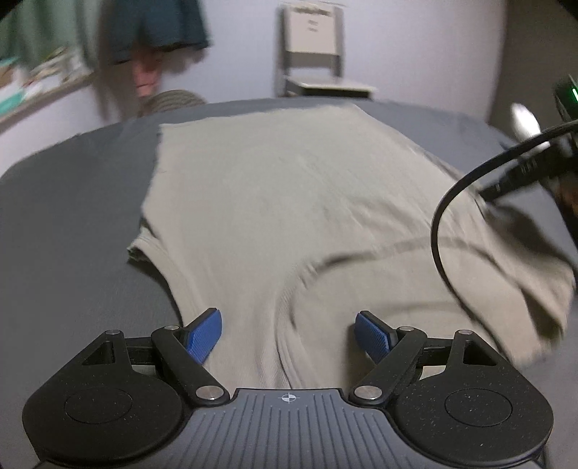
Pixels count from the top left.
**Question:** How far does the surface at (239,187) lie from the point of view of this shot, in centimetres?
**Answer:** Around 25.3 cm

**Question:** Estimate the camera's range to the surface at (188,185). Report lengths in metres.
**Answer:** Around 0.251 m

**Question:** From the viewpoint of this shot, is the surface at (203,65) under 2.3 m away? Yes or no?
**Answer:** Yes

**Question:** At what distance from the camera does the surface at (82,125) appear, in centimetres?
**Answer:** Around 81.5 cm

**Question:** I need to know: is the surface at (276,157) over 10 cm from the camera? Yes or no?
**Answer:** Yes

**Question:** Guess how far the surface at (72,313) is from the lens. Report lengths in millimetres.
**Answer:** Around 149 mm

